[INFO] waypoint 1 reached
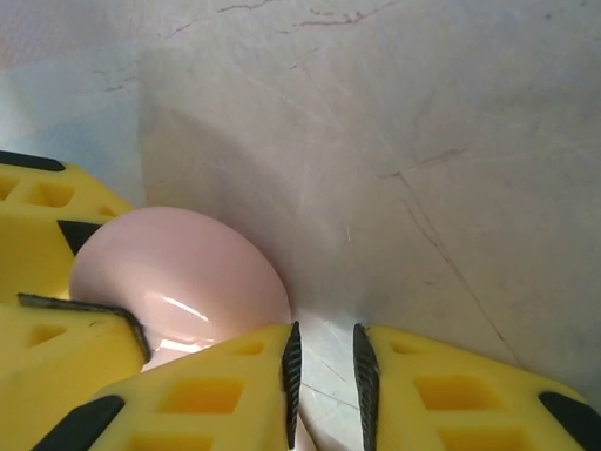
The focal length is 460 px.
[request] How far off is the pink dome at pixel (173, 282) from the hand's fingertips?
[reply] 33mm
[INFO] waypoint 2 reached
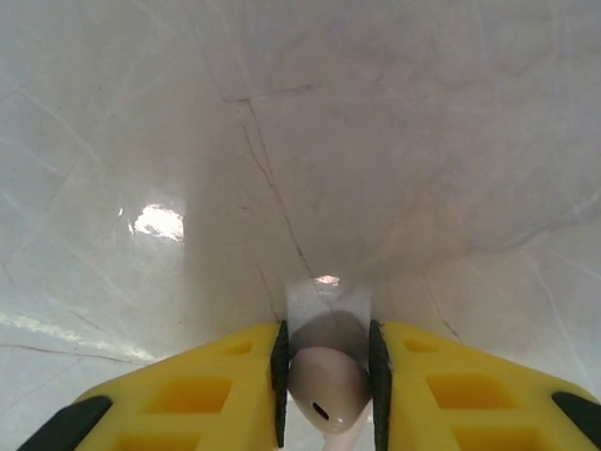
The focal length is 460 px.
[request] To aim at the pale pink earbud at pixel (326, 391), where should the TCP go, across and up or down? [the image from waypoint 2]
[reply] left 0mm; down 3mm
